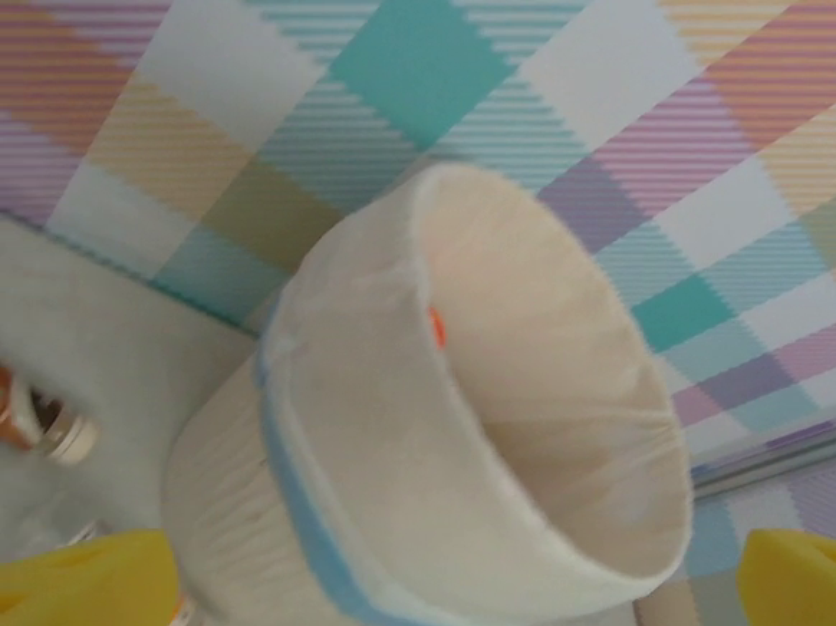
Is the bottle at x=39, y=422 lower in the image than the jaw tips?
no
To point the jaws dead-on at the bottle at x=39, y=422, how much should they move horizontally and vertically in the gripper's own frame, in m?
0.257 meters to the left; 0.123 meters down
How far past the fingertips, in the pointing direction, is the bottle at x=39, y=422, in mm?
225 millimeters
